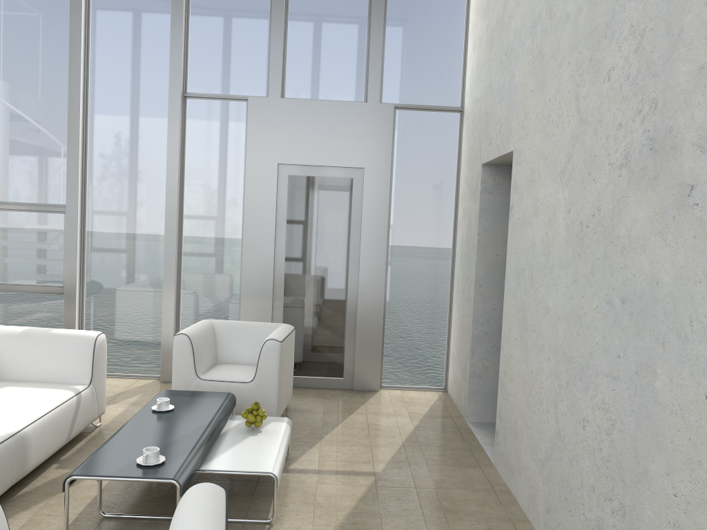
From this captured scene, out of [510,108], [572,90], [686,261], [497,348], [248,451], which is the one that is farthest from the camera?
[497,348]

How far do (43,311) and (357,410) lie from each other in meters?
3.16

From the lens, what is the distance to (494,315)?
4982 mm

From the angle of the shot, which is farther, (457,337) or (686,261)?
(457,337)

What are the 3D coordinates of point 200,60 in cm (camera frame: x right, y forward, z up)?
(-143, 572, 191)

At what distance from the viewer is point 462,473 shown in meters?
3.94

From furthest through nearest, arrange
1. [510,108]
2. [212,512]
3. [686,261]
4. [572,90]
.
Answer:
[510,108], [572,90], [686,261], [212,512]

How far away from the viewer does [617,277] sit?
2421 mm

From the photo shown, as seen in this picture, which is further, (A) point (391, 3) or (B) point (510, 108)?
(A) point (391, 3)

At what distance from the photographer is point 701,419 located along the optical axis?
6.00ft

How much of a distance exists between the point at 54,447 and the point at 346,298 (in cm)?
284

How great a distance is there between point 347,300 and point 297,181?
3.97ft

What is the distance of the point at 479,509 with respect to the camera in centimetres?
344

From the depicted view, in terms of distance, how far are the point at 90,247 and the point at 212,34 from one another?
2306 mm

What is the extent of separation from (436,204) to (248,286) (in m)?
1.95

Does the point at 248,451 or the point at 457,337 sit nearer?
the point at 248,451

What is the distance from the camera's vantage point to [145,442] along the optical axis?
125 inches

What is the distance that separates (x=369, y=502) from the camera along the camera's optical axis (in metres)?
3.47

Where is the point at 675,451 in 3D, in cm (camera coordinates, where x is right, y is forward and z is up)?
(103, 196, -60)

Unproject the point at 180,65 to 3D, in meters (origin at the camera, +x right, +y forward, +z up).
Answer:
(-1.58, 5.60, 1.82)

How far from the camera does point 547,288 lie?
10.6 ft

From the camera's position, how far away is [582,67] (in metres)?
2.89

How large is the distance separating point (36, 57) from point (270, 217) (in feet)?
8.61
